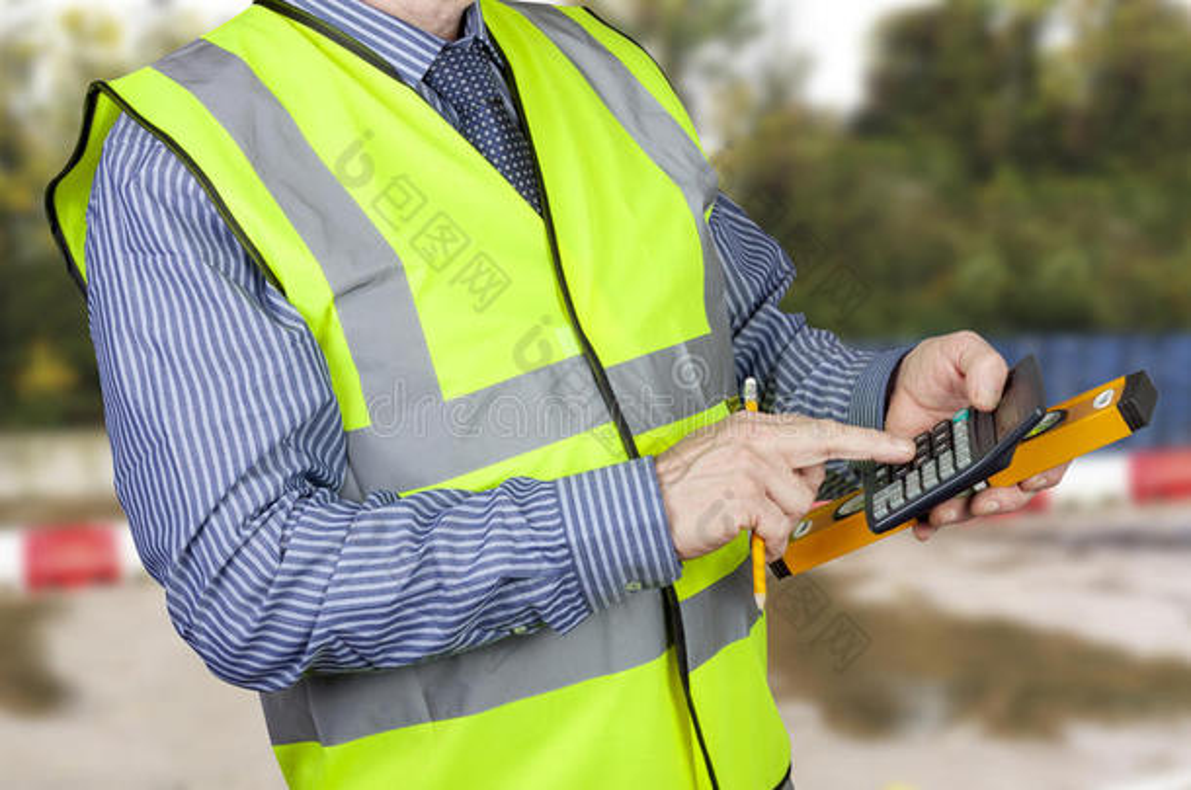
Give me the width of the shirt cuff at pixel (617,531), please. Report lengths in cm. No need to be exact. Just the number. 7
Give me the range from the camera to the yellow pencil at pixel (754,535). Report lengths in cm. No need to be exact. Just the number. 132
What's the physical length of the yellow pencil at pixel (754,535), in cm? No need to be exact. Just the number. 17
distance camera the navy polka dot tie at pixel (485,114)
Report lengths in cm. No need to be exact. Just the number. 146
